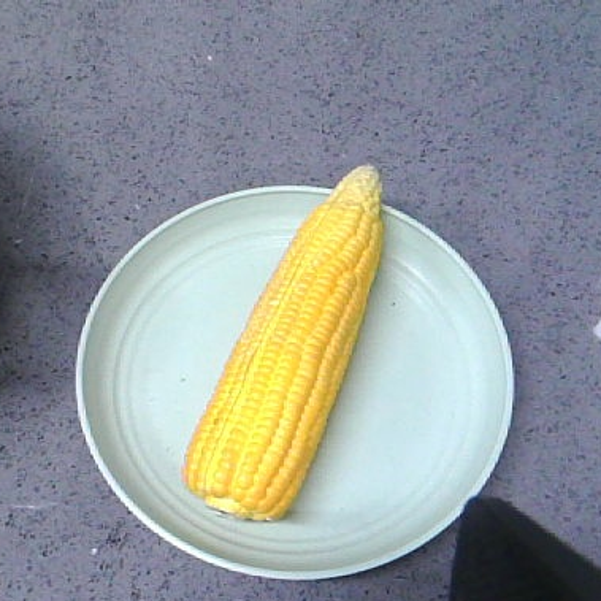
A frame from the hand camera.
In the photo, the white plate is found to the right of the gripper.
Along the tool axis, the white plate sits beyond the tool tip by 226mm.
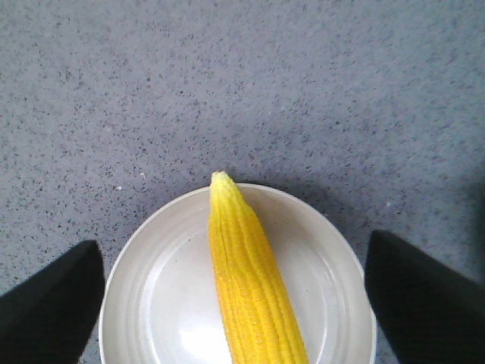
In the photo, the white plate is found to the left of the gripper.
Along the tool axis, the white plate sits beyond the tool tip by 128mm.
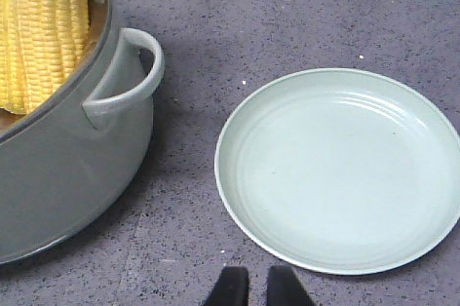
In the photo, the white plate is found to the right of the gripper.
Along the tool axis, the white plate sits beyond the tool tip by 276mm.
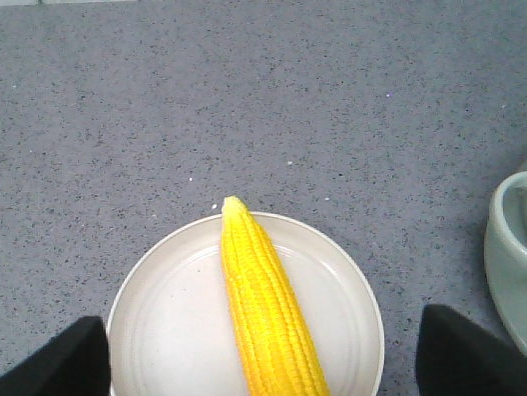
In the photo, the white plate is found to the left of the gripper.
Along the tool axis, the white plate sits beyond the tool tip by 182mm.
